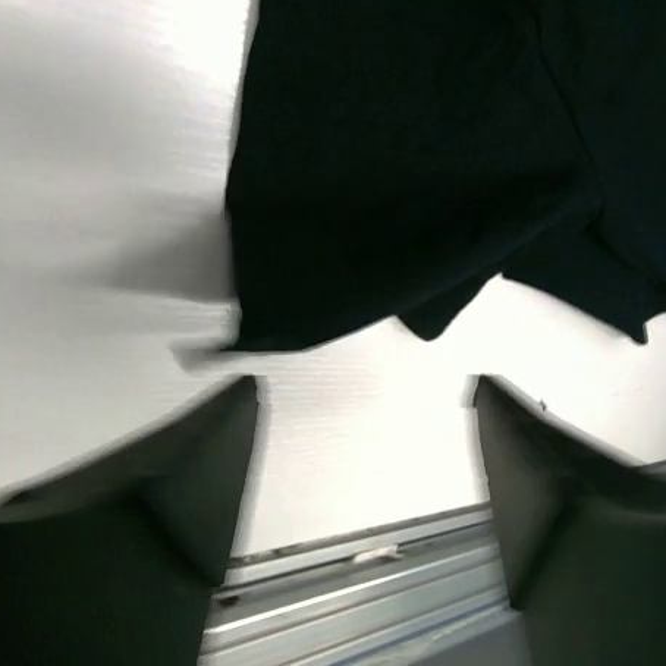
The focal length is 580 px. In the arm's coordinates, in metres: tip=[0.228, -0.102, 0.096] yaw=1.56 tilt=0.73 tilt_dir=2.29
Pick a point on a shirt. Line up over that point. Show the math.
Shirt: pixel (503, 153)
Going straight down, the gripper lands at: (246, 287)
Gap right in the image ≈ 0.123 m
Gap up in the image ≈ 0.039 m
Image right, in the arm's axes = (cos(yaw), sin(yaw)) = (cos(1.56), sin(1.56)) = (0.011, 1.000)
Image up, in the arm's axes = (-sin(yaw), cos(yaw)) = (-1.000, 0.011)
Move = gap right × image right + gap up × image up = 0.123 × (0.011, 1.000) + 0.039 × (-1.000, 0.011) = (-0.038, 0.123) m
Target = tip + move = (0.228, -0.102) + (-0.038, 0.123) = (0.190, 0.021) m
Length of the move = √((-0.038)² + 0.123²) = 0.129 m
Already lined up (within 0.02 m)? 0.129 ≥ 0.02, so no
